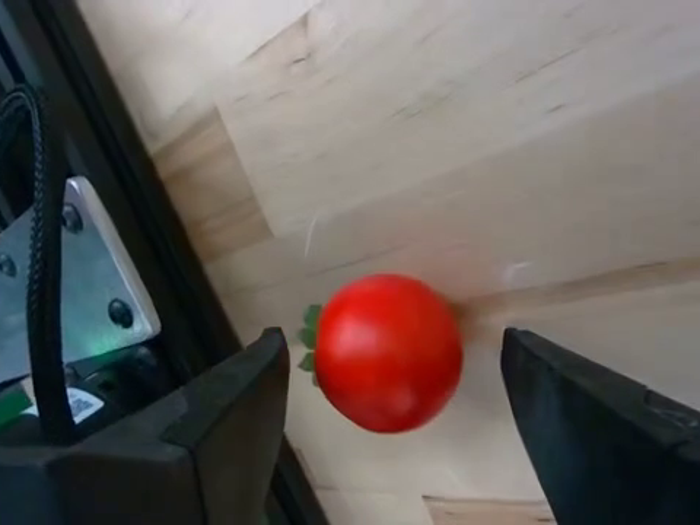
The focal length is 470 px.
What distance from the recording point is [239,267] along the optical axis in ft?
0.458

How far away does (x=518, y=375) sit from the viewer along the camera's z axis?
0.317 feet

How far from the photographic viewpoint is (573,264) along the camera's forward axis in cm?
9.4

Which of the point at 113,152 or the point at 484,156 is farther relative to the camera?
the point at 113,152

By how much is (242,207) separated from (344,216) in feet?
0.105

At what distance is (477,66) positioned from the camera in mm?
90

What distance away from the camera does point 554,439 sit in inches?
3.25

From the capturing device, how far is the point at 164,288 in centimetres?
13.9

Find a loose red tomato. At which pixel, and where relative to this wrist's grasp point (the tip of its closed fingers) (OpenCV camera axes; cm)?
[387,352], offset (-0.4, -0.3, -1.8)

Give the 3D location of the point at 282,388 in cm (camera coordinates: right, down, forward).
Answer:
(-1.4, 2.6, 9.6)

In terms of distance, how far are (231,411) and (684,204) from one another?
0.275ft

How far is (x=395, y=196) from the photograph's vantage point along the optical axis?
0.353ft

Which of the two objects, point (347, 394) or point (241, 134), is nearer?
point (347, 394)

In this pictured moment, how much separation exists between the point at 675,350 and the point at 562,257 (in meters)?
0.028

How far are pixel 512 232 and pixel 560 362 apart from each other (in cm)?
2.8

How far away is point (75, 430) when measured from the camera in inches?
4.91

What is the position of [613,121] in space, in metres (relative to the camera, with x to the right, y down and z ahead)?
(0.046, -0.025, 0.082)

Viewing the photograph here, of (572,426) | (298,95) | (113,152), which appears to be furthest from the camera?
(113,152)
